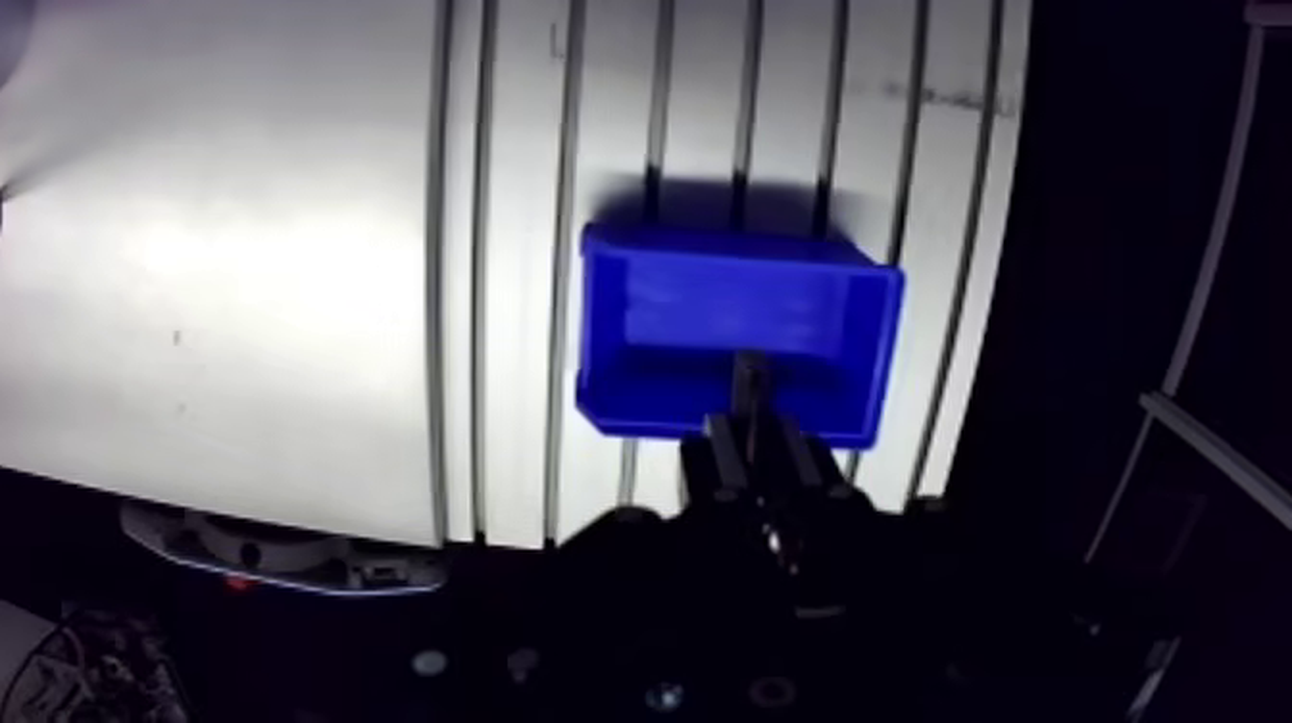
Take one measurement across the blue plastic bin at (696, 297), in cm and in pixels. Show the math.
Actual span: about 17.0 cm
Opposite edges: (583, 328), (892, 346)
Span in pixels = sqrt((892 - 583)^2 + (346 - 328)^2) = 310 px
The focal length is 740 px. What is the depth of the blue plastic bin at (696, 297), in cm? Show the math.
Distance = focal length * actual span / span in pixels = 740 * 17.0 / 310 = 40.6 cm
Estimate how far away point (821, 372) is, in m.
0.45
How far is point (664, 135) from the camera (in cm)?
40.6
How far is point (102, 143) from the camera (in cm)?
39.8
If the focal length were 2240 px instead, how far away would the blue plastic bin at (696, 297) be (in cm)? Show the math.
Distance = focal length * actual span / span in pixels = 2240 * 17.0 / 310 = 122.8 cm
